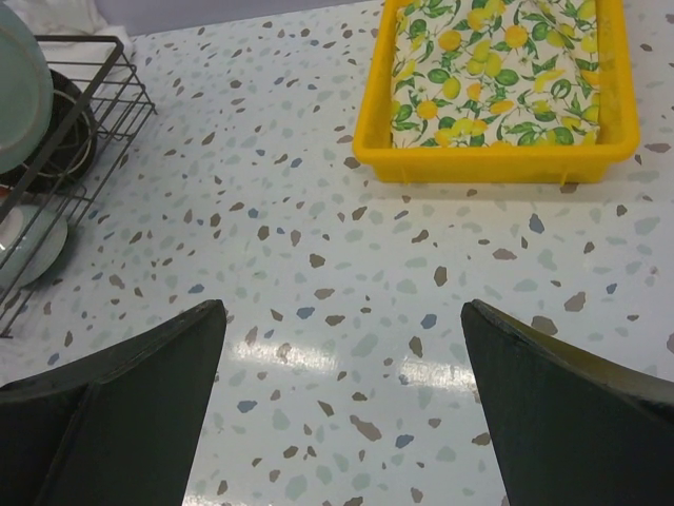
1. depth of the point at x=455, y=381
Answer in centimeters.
34.9 centimeters.
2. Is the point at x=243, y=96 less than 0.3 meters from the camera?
No.
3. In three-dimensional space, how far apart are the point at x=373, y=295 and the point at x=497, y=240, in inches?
5.1 inches.
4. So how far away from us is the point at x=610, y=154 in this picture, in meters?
0.337 meters.
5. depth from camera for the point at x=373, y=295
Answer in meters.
0.402 meters.
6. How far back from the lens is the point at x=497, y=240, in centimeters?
39.3 centimeters.
